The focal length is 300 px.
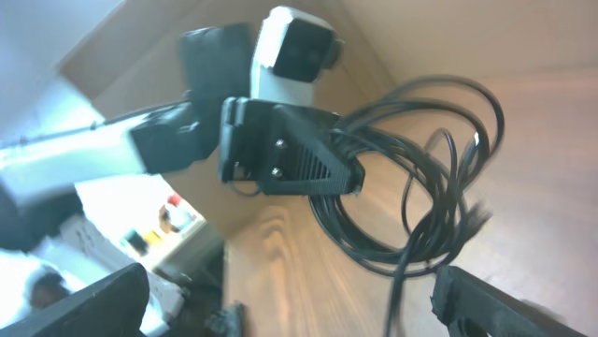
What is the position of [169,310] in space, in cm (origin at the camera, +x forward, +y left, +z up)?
(44.1, 18.5, -20.9)

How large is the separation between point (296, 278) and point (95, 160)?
0.416 meters

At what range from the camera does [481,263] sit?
14.32 inches

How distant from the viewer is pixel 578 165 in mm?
374

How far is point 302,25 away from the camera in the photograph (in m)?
0.200

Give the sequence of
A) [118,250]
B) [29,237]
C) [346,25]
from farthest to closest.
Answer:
[346,25], [118,250], [29,237]

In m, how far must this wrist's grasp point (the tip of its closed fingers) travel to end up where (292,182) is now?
0.112

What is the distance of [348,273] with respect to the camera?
0.508m

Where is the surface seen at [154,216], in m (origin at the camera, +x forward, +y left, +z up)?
(2.321, 1.087, -0.376)

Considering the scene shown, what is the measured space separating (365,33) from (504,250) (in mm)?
804

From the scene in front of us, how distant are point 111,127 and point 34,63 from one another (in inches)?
71.16

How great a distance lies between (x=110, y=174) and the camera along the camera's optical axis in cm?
32.6

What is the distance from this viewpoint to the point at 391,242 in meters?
0.495

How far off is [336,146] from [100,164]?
0.883 ft

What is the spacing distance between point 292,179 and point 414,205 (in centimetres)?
38.3

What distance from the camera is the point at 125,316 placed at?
0.269 ft

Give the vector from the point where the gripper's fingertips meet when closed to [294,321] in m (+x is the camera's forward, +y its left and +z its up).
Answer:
(0.413, 0.002, -0.224)

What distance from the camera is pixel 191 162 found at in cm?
30.6

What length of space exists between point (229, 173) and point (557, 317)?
0.322 meters

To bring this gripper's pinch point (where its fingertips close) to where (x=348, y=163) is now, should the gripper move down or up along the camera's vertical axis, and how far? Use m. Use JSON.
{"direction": "up", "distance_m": 0.037}

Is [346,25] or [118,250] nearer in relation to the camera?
[118,250]

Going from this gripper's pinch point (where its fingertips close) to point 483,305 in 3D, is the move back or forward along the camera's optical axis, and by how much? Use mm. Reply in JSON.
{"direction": "back", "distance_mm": 22}

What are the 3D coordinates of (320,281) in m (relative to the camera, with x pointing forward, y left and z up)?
(0.540, -0.044, -0.203)

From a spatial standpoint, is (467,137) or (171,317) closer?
(171,317)

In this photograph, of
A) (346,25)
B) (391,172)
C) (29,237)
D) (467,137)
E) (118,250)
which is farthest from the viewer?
(346,25)

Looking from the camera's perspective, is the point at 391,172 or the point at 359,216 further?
the point at 391,172

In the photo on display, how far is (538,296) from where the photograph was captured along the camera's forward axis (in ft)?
0.977
